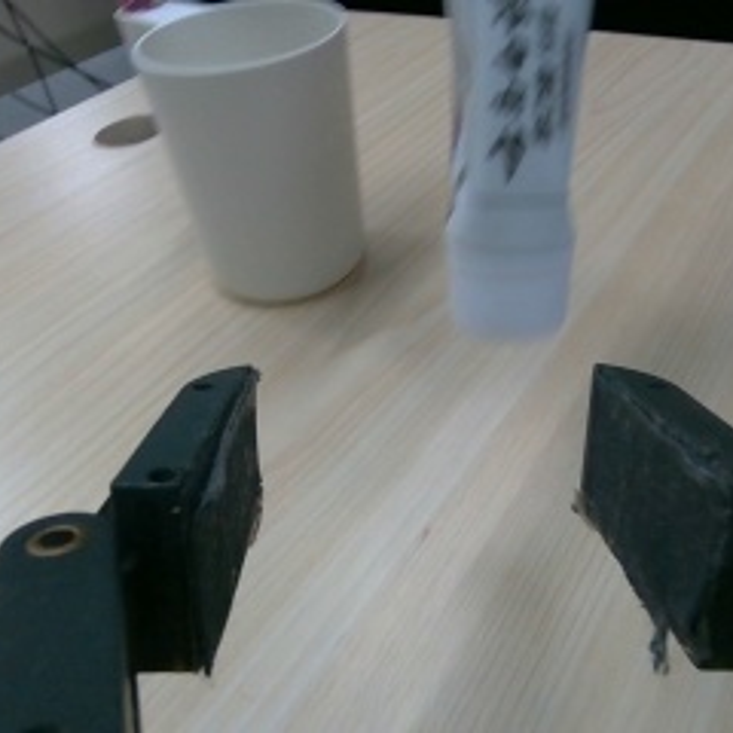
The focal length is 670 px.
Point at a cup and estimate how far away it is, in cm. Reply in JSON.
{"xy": [242, 68], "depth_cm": 20.3}
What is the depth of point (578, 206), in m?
0.302
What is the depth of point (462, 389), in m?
0.228
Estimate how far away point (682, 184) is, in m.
0.305
